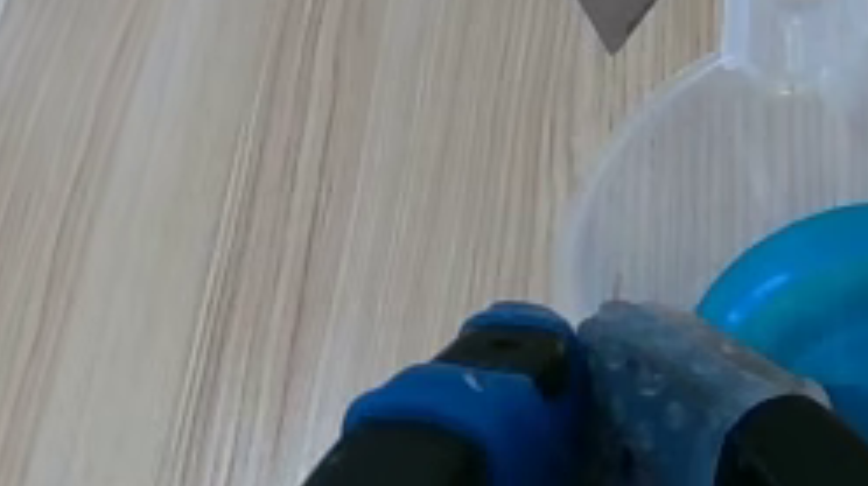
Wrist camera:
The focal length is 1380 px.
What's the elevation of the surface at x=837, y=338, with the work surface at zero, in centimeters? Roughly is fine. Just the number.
2

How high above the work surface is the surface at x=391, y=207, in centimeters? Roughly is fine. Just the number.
0

